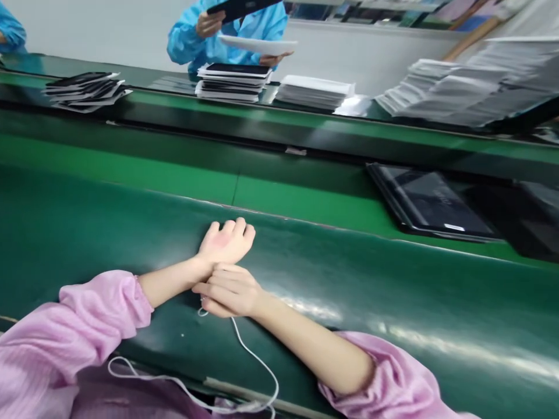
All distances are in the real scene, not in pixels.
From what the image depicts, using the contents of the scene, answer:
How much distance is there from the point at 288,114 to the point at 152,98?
0.543m

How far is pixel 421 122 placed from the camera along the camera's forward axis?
40.11 inches

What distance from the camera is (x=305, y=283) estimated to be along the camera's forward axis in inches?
14.62

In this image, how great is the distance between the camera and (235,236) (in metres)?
0.304

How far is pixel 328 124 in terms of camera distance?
897 mm

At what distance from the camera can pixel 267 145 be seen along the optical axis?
612 mm

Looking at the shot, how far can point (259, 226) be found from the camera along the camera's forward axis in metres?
0.390

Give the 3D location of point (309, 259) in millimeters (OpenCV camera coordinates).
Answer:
(46, 120, 405)

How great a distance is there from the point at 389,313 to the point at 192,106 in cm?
93.1

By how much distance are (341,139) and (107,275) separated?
0.993 meters

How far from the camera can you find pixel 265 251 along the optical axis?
0.374 meters

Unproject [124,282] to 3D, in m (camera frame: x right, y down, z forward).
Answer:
(-0.174, 0.125, 0.171)

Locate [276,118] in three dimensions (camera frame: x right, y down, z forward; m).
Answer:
(-0.014, -0.473, 0.813)

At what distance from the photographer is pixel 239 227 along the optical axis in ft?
1.072

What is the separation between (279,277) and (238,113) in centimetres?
78.3

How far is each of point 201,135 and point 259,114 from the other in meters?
0.351

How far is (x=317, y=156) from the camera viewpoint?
66.4 cm
